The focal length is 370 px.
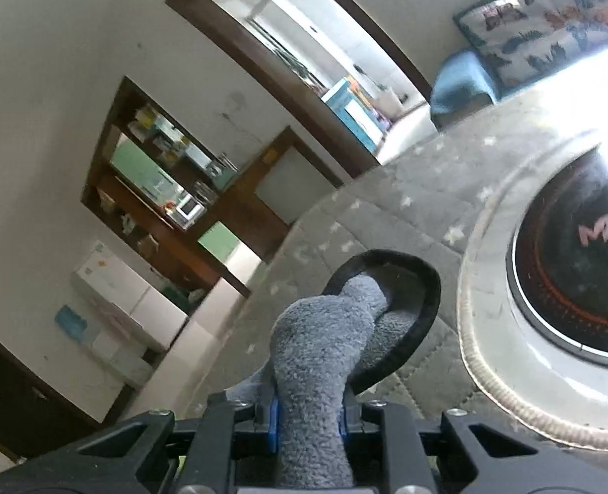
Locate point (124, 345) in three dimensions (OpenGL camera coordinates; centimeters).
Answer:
(-204.8, -107.1, -373.4)

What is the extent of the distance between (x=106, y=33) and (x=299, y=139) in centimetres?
183.1

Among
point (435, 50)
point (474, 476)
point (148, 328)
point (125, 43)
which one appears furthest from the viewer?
point (148, 328)

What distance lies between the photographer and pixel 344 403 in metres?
0.10

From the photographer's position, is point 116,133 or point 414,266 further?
point 116,133

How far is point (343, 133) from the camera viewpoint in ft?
8.07

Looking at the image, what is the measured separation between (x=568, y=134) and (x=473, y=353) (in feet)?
0.85

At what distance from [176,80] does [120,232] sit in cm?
236.6

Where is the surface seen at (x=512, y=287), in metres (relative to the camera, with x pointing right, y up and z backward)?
(0.146, -0.024, -0.228)

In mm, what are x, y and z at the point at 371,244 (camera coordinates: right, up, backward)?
(80, 4, -437)

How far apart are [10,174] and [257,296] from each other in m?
3.60

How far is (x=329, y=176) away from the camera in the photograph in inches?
99.49

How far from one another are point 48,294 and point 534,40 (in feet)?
15.07

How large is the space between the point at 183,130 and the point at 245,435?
2.99 meters

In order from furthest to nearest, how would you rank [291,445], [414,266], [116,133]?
[116,133]
[414,266]
[291,445]

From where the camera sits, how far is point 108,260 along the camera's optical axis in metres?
3.64

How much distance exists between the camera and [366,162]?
2.49 m

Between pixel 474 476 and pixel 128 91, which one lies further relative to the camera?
pixel 128 91

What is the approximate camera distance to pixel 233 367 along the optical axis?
0.47 metres

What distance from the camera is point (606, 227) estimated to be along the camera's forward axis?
0.19m

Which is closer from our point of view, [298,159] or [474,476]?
[474,476]

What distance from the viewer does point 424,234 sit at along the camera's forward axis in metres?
0.36

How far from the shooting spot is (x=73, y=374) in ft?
10.89
